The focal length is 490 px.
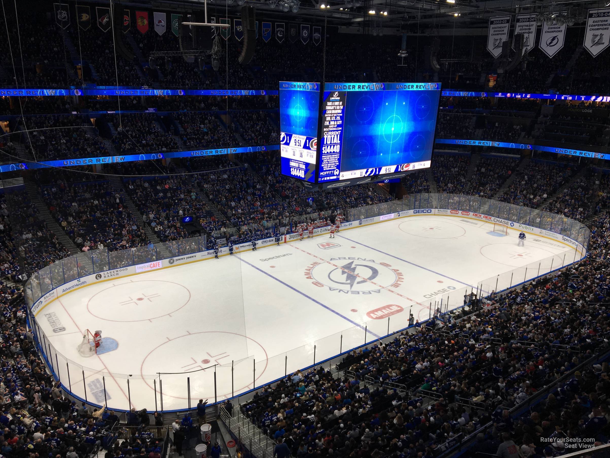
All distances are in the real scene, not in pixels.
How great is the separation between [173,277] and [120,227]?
4.66m

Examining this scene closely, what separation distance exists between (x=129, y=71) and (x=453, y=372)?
28705mm

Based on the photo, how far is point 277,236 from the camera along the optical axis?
2983 centimetres

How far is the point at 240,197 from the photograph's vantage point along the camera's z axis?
32.4 metres

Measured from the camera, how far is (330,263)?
2653 cm

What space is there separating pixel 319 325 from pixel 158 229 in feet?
41.5

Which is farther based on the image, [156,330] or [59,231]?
[59,231]

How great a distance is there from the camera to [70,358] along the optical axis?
54.8ft

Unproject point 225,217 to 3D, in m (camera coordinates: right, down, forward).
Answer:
(-4.98, -0.72, 30.54)

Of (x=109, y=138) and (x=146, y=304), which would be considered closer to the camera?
(x=146, y=304)

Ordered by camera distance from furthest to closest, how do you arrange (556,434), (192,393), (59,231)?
(59,231), (192,393), (556,434)

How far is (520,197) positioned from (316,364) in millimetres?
25945

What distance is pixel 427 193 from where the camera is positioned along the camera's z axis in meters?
38.3

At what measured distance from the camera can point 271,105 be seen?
39.5 m

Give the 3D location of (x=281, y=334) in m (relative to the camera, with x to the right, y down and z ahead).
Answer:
(-0.88, 4.03, 18.56)

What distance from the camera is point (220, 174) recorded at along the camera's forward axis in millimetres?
33934

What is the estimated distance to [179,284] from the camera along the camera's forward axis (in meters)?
23.2

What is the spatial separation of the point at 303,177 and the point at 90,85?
16.7 meters

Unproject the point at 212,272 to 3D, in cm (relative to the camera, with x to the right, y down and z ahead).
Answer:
(-474, 224, 2489)

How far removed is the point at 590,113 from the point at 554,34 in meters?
15.0

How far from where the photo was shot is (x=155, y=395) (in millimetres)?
12827

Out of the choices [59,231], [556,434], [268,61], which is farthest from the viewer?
[268,61]

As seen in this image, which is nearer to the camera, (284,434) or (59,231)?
(284,434)
